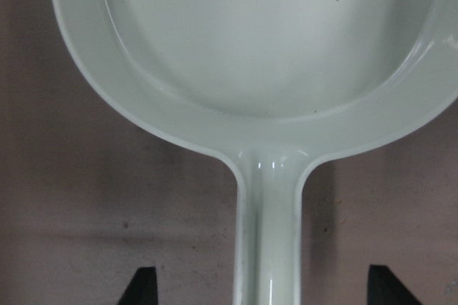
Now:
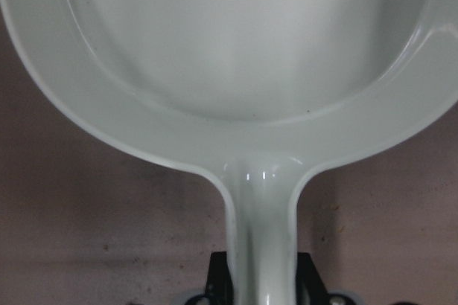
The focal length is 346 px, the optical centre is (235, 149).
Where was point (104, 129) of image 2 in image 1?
[141, 114]
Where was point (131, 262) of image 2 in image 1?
[148, 240]
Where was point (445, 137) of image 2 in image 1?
[443, 143]
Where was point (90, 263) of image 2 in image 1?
[110, 239]
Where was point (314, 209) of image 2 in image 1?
[319, 201]
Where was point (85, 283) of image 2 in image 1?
[104, 258]
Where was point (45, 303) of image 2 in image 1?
[66, 274]
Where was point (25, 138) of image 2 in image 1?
[59, 120]
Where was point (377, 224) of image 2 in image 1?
[376, 219]
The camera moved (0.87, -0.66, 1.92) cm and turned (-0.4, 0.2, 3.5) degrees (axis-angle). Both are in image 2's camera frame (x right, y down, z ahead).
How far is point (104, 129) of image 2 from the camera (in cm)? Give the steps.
Match in image 1: (141, 114)
Lens distortion: small
Corrected for the turn = (141, 114) rotated by (0.4, -0.2, -3.5) degrees = (138, 117)
Parallax in x = 138 - 104 = 34 px
Pixels from centre = 138 - 235 = -97 px
Depth = (focal length * move right - pixels from centre * move ahead) / parallax = (346 * 0.87 - (-97) * 1.92) / 34 = (301.02 - (-186.24)) / 34 = 487.26 / 34 = 14.3 cm
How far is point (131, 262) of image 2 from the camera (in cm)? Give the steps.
Match in image 1: (148, 240)
Lens distortion: small
Corrected for the turn = (148, 240) rotated by (0.4, -0.2, -3.5) degrees = (153, 243)
Parallax in x = 153 - 131 = 22 px
Pixels from centre = 153 - 235 = -82 px
Depth = (focal length * move right - pixels from centre * move ahead) / parallax = (346 * 0.87 - (-82) * 1.92) / 22 = (301.02 - (-157.44)) / 22 = 458.46 / 22 = 20.8 cm
